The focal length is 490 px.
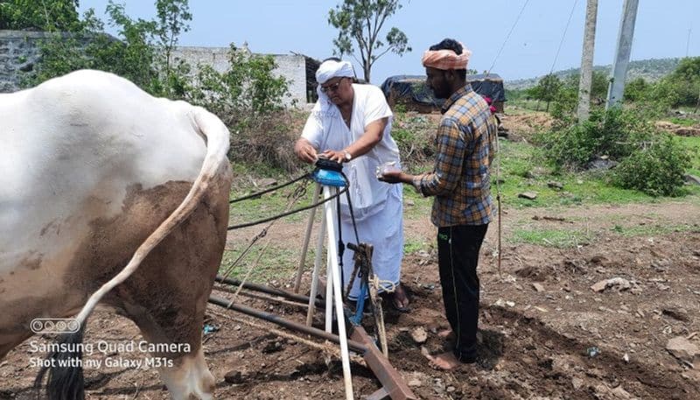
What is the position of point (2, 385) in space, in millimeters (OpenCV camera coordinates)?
(-1975, 1053, 2785)

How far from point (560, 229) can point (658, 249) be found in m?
1.06

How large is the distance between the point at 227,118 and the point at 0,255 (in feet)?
26.0

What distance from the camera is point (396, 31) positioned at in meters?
26.2

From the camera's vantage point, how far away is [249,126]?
9219mm

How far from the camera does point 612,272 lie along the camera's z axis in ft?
15.3

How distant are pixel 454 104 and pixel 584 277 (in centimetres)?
275

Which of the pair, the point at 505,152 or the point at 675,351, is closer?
the point at 675,351

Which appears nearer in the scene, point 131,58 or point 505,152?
point 131,58

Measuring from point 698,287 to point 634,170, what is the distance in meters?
4.65

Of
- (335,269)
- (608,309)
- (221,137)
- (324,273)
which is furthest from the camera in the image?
(324,273)

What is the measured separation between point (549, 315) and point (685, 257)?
2344mm

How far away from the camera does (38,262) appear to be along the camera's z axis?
1.60 meters

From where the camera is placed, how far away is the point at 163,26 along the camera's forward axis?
31.0ft

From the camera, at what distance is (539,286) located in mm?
4301

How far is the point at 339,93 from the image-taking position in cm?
319

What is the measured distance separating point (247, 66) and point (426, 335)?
275 inches

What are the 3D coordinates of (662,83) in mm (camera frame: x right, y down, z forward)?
(7538, -2804, 11820)

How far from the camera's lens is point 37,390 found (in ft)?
6.22

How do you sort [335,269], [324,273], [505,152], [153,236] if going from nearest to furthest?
[153,236] → [335,269] → [324,273] → [505,152]

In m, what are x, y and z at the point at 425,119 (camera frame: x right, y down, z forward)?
(2.03, -2.16, 13.13)

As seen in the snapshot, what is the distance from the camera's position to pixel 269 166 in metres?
9.04
